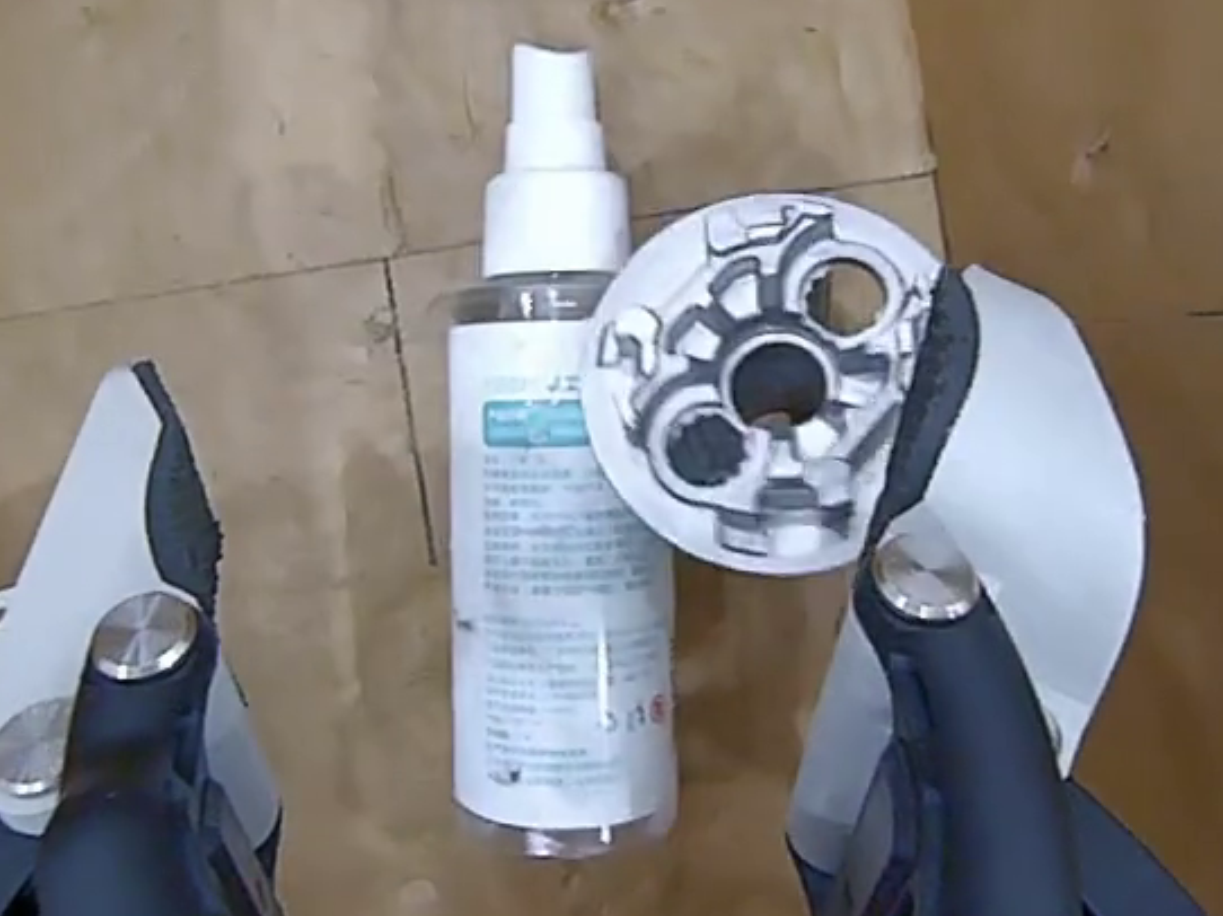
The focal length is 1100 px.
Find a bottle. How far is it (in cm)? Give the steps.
Location: (560, 605)
Edges: (550, 47), (566, 855)
Span in pixels = √((566 - 550)² + (855 - 47)²) = 808 px
Actual span ≈ 13.3 cm
Depth = focal length · actual span / span in pixels = 1100 · 13.3 / 808 = 18.1 cm
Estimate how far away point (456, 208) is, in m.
0.21
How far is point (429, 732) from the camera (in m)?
0.21
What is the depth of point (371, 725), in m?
0.21
